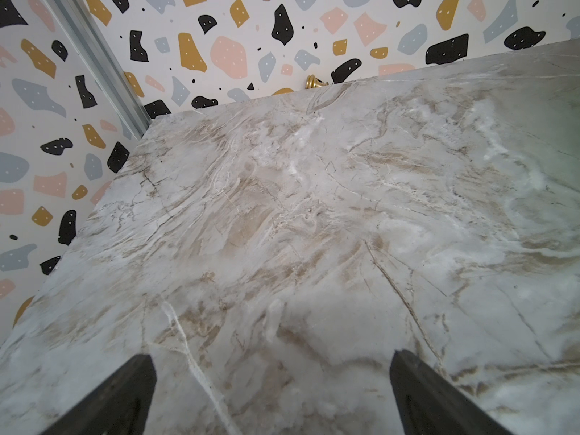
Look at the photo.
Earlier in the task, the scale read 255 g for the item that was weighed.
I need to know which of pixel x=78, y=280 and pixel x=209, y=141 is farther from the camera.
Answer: pixel x=209, y=141
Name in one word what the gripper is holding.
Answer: Nothing
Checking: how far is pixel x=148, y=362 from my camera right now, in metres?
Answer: 0.086
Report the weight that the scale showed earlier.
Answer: 255 g
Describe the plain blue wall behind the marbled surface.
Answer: The wall isn't plain blue; it is white with multicoloured terrazzo-style patches.
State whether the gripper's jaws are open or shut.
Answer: The gripper's jaws are open.
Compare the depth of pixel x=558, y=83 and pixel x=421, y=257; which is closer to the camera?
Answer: pixel x=421, y=257
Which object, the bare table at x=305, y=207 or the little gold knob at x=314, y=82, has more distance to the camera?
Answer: little gold knob
